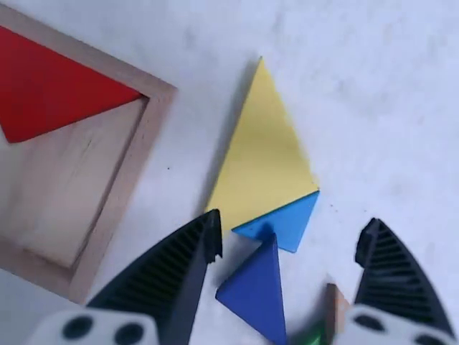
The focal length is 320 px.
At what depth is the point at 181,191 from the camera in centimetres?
17.1

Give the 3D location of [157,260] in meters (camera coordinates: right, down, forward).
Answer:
(-0.024, 0.027, 0.099)

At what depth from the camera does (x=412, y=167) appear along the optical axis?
169 mm

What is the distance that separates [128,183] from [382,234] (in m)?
0.120

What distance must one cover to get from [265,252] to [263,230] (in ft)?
0.035

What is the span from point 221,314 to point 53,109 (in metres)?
0.137

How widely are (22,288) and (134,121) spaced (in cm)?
11.1

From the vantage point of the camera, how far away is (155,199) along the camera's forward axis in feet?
0.561

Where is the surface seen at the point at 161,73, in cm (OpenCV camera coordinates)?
(-3.8, -5.0, 16.4)

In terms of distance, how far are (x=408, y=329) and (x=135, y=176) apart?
134mm

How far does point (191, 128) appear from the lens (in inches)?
6.58

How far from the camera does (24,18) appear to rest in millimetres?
157

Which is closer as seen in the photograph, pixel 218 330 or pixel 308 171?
pixel 308 171

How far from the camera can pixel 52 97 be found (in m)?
0.157

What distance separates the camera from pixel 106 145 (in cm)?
16.5

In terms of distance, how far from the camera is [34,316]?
0.178 m

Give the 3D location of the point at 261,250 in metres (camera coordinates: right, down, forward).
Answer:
(0.012, 0.038, 0.159)

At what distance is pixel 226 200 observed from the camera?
16.1 cm

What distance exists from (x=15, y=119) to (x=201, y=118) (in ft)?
0.298
